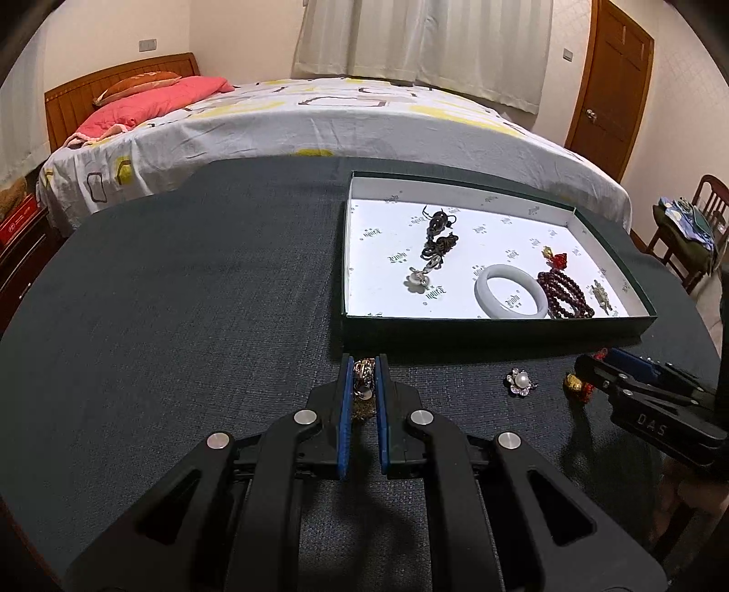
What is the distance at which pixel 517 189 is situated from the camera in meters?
0.447

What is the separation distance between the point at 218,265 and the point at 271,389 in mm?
129

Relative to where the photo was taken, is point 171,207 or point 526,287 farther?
point 171,207

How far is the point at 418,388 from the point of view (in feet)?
0.528

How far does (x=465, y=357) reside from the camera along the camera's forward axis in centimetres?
17.8

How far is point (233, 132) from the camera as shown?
47.6 centimetres

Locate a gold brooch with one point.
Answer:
(363,370)

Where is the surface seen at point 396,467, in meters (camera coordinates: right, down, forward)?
(0.008, 0.044, 0.061)

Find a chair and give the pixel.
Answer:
[673,237]

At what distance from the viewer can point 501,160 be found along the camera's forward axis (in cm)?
47.7

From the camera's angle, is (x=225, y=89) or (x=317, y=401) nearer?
(x=317, y=401)

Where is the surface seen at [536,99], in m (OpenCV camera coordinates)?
(1.192, -1.355, 1.315)

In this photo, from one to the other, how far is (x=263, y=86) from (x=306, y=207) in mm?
1426

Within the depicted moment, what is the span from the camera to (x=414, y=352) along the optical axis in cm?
17.8

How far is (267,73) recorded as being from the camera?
1.398 meters

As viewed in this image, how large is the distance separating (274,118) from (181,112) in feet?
1.636

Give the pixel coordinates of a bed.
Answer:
(319, 123)

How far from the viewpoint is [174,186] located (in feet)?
1.723

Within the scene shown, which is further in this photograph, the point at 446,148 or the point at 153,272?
the point at 446,148

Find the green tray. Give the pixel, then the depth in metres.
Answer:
[492,329], 0.161 metres

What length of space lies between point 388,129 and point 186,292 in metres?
0.458
